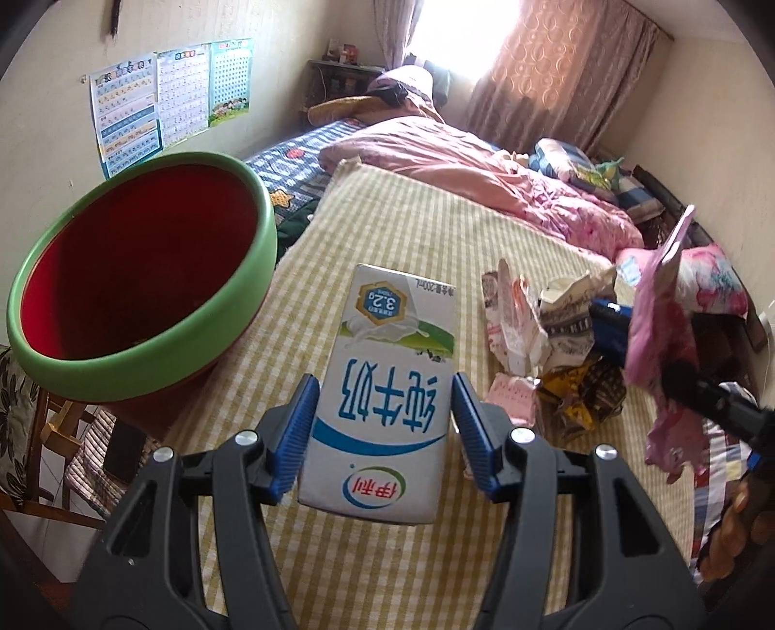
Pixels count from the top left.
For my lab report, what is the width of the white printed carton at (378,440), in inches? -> I'd say 1.9 inches.
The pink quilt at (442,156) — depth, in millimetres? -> Somewhere near 935 millimetres.
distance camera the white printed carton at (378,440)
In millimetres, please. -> Somewhere near 98 millimetres.
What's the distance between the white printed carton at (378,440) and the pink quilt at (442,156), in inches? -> I'd say 40.5 inches.
